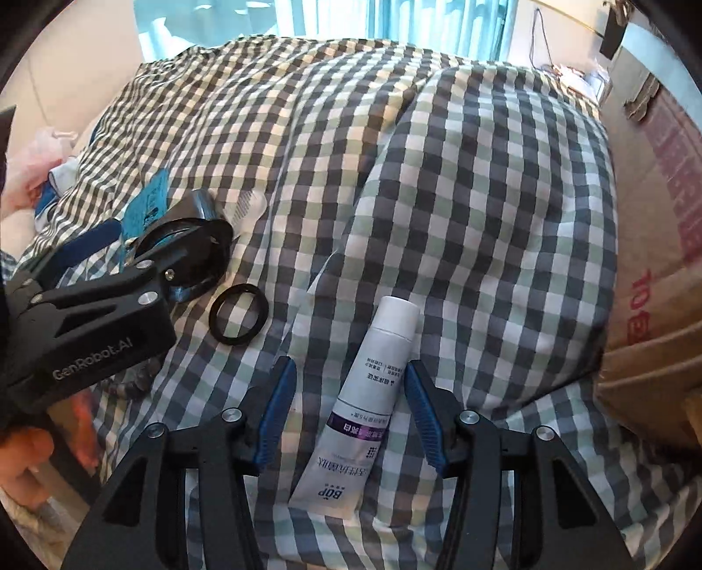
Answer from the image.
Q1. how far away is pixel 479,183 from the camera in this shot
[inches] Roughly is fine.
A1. The depth is 5 in.

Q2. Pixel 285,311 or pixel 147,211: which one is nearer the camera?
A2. Pixel 285,311 is nearer.

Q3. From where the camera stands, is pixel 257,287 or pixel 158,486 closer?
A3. Closer: pixel 158,486

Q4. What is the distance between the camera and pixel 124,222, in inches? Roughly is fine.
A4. It's 7 in away.

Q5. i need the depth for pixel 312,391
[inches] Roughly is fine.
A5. I'd say 5 in.

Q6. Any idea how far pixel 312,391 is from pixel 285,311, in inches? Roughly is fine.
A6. Around 2 in.

